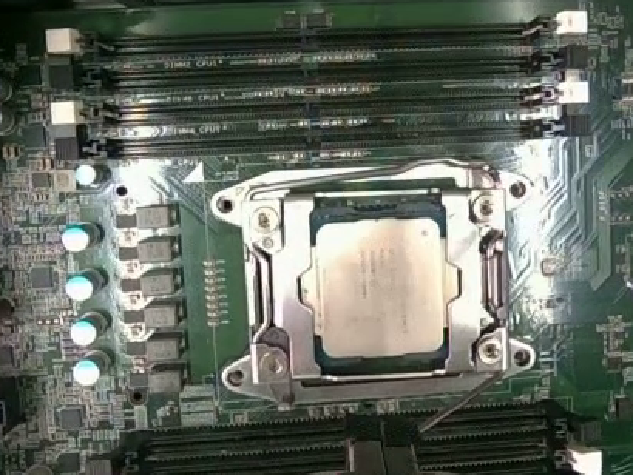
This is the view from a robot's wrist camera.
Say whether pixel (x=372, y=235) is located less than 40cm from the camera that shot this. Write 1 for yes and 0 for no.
1
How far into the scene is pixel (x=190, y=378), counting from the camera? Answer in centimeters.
20.3
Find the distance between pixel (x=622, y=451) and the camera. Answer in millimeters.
210
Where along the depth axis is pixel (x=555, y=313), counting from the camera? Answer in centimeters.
20.4
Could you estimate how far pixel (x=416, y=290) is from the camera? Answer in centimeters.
19.4
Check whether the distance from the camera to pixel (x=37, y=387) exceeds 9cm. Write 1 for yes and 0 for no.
1
